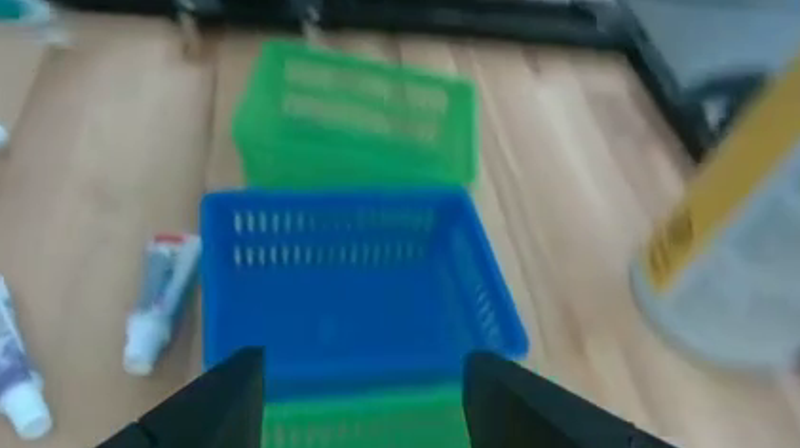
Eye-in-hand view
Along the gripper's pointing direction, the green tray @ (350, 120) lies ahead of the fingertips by 37.6 cm.
